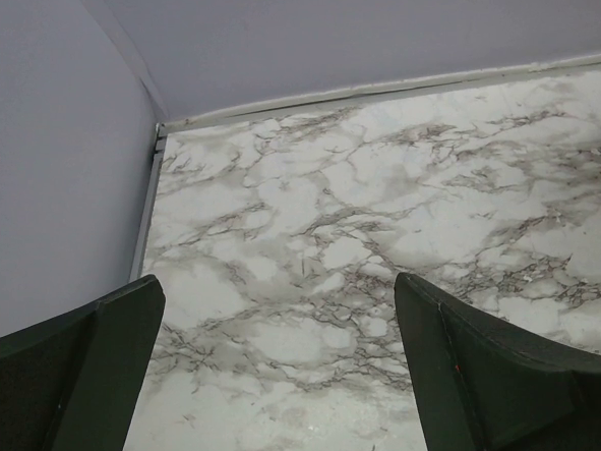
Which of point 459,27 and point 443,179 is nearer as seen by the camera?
point 443,179

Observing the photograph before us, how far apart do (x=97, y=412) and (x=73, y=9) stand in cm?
54.7

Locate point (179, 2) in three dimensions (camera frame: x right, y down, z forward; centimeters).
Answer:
(-15.9, -29.1, 52.1)

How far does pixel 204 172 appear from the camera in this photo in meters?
0.59

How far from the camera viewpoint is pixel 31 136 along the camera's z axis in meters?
0.40

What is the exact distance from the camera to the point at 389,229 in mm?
490

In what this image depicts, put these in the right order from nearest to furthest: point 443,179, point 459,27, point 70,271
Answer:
1. point 70,271
2. point 443,179
3. point 459,27

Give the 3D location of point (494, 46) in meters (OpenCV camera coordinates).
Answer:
(0.284, -0.262, 0.585)

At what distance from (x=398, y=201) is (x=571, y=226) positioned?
0.20 m

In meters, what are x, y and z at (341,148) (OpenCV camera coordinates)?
(0.058, -0.110, 0.571)

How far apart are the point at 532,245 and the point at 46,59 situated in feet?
1.89

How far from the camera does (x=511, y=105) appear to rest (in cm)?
56.0

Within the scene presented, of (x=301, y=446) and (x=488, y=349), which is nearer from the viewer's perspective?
(x=488, y=349)

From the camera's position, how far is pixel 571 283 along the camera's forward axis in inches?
16.54

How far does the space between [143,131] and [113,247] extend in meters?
0.21

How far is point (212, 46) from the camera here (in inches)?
22.66

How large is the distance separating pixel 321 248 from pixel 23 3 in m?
0.41

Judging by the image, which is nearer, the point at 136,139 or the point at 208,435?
the point at 208,435

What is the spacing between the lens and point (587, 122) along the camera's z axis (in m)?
0.52

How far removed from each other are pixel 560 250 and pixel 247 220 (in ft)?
1.22

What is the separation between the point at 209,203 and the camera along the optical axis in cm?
55.9

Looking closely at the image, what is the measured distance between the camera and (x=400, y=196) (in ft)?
1.68

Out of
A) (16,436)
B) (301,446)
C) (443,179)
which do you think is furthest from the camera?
(443,179)
